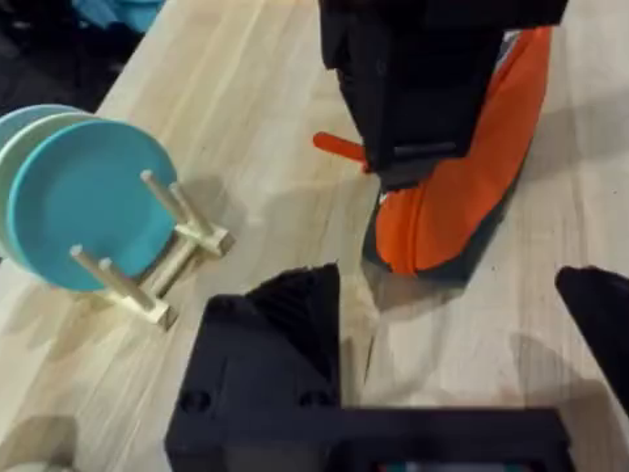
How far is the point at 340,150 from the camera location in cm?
21.6

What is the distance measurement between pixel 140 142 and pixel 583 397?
0.318 metres

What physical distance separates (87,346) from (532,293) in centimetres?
30.7

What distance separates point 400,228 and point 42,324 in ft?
0.904

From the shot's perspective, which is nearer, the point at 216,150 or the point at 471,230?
the point at 471,230

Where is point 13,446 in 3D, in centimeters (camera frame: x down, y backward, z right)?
(13.4, -31.4, -19.1)

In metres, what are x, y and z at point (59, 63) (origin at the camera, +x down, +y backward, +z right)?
(-0.766, -2.197, -1.130)

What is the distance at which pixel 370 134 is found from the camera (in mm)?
166

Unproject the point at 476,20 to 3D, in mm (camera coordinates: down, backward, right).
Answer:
(-58, -127, 44)

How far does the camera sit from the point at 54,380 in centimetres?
33.5

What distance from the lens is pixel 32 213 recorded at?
29.0 cm

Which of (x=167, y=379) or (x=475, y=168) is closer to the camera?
(x=475, y=168)

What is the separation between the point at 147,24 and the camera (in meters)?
1.894

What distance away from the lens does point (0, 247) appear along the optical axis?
299mm

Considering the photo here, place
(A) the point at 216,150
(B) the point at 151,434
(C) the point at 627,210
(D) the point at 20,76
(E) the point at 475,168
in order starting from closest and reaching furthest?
(E) the point at 475,168
(B) the point at 151,434
(C) the point at 627,210
(A) the point at 216,150
(D) the point at 20,76

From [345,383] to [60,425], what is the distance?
18.6 centimetres

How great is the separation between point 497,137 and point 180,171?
271mm

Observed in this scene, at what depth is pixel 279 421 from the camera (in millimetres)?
113

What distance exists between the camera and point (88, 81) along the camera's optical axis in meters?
2.074

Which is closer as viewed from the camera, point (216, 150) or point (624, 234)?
point (624, 234)

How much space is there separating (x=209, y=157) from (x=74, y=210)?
14.3cm

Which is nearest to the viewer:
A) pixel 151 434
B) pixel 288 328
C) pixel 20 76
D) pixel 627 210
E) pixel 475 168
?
pixel 288 328

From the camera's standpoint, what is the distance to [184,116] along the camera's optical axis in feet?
1.542
